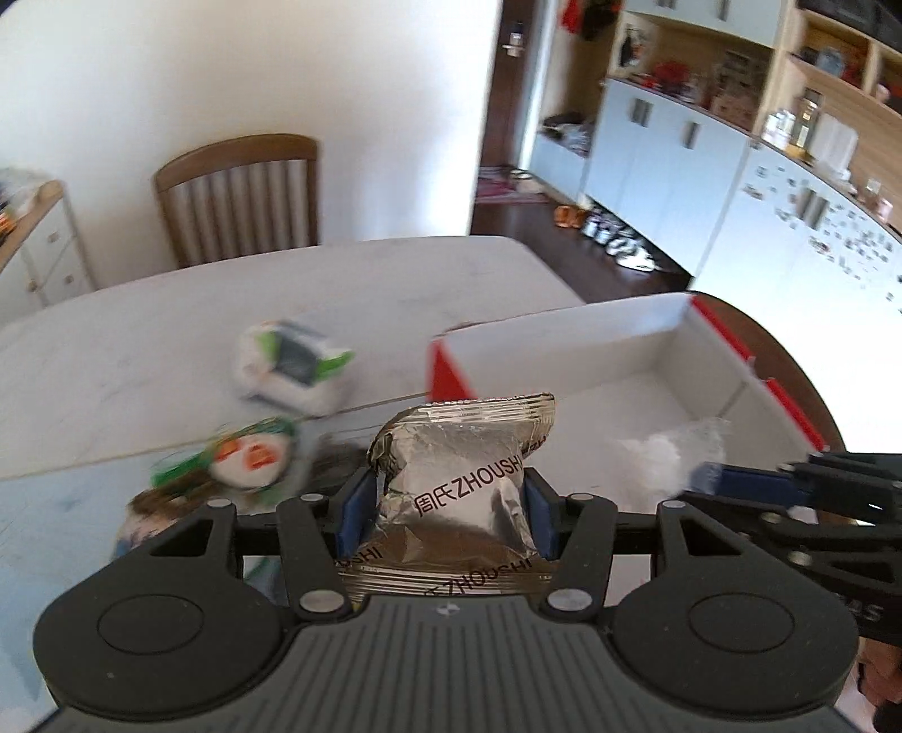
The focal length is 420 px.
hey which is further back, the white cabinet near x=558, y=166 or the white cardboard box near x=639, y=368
the white cabinet

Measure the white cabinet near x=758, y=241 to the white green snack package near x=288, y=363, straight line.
75.8 inches

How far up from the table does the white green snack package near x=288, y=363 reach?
2.4 inches

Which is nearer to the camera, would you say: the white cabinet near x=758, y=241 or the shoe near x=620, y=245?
the white cabinet

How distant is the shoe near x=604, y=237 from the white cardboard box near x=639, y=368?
83.4 inches

